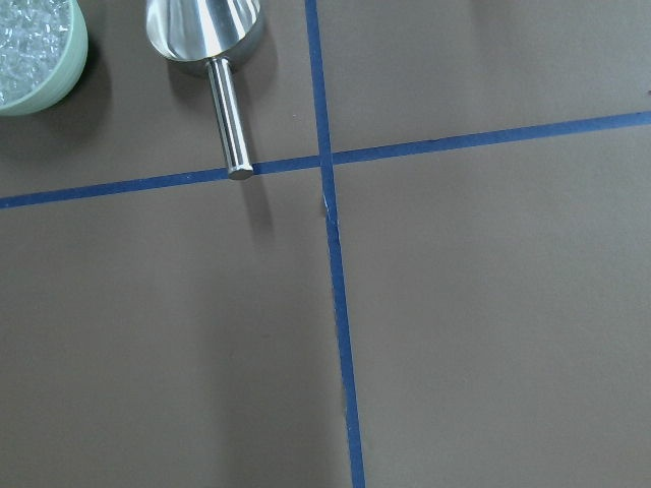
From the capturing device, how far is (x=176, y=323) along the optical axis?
15.26 inches

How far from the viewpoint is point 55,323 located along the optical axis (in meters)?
0.400

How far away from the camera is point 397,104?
1.258 ft

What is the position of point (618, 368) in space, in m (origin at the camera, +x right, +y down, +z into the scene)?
(0.215, 0.093, 0.344)

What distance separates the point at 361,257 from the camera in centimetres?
37.5

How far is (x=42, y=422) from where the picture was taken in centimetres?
39.3

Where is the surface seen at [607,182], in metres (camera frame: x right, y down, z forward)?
(0.214, -0.046, 0.358)

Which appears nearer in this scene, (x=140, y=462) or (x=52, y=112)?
(x=140, y=462)

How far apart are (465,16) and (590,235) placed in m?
0.201

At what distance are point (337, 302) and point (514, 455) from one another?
0.567 feet

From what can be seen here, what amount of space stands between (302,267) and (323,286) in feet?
0.075

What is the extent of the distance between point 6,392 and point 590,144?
520mm

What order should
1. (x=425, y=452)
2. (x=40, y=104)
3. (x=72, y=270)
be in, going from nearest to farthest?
(x=425, y=452), (x=40, y=104), (x=72, y=270)

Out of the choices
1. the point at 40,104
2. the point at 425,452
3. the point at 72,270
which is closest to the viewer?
the point at 425,452

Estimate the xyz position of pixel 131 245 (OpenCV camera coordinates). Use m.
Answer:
(-0.165, 0.003, 0.399)

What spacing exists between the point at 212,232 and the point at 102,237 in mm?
98

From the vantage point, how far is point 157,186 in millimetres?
402

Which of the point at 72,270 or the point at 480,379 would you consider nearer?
the point at 480,379

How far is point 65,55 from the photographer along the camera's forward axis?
1.180 feet

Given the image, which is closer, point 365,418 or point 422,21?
point 365,418

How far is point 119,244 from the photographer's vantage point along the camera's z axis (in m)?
0.400

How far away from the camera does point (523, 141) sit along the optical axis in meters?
0.369

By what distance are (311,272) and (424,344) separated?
0.341 feet
